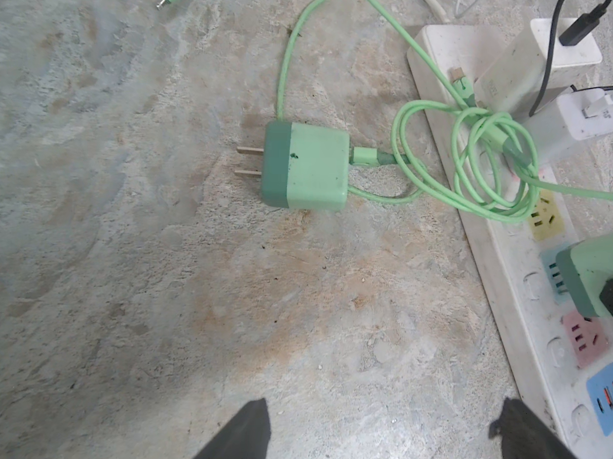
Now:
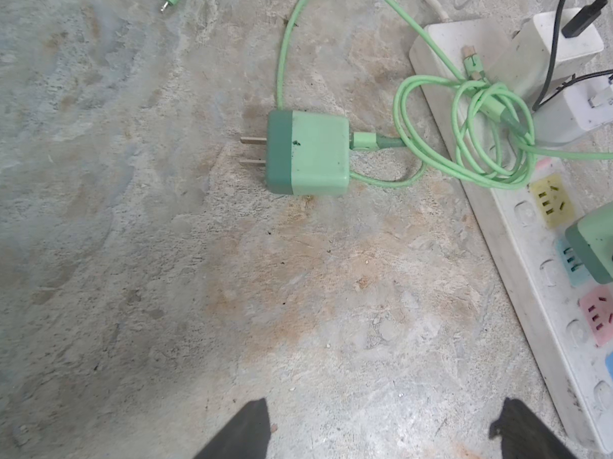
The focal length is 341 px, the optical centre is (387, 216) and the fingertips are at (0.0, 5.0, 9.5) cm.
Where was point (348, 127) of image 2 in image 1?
[348, 142]
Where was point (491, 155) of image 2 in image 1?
[490, 182]
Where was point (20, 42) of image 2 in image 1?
[12, 41]
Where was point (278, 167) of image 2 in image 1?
[274, 179]
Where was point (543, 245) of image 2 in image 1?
[529, 257]
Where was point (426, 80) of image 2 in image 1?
[427, 105]
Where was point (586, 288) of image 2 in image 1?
[570, 306]
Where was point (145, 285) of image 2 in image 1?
[130, 298]
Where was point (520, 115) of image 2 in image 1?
[523, 145]
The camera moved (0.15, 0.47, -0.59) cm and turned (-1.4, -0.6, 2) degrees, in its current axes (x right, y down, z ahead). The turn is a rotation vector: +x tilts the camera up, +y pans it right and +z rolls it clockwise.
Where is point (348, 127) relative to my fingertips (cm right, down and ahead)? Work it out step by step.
In image 1: (348, 142)
Lens distortion: small
With the camera's turn undone = (348, 142) rotated by (1.4, 0.6, -2) degrees = (349, 135)
Disparity in y = 135 - 127 = 8 px, too small to triangulate
Depth by eye ≈ 19.3 cm
Right of the camera ≈ -2.2 cm
Down from the camera ≈ -4.7 cm
From the fingertips = (right, down, depth) - fingertips = (-2.2, -4.7, 19.3) - (0.0, 5.0, 9.5) = (-2.2, -9.7, 9.8) cm
Would the fingertips close on that exact spot? no
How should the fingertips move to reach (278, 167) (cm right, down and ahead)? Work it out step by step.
In image 1: (274, 179)
Lens distortion: small
With the camera's turn undone = (274, 179) rotated by (1.4, 0.6, -2) degrees = (276, 175)
Disparity in y = 175 - 167 = 8 px, too small to triangulate
Depth by eye ≈ 18.0 cm
Right of the camera ≈ -5.7 cm
Down from the camera ≈ -2.4 cm
From the fingertips = (right, down, depth) - fingertips = (-5.7, -2.4, 18.0) - (0.0, 5.0, 9.5) = (-5.7, -7.4, 8.5) cm
Would the fingertips close on that exact spot? no
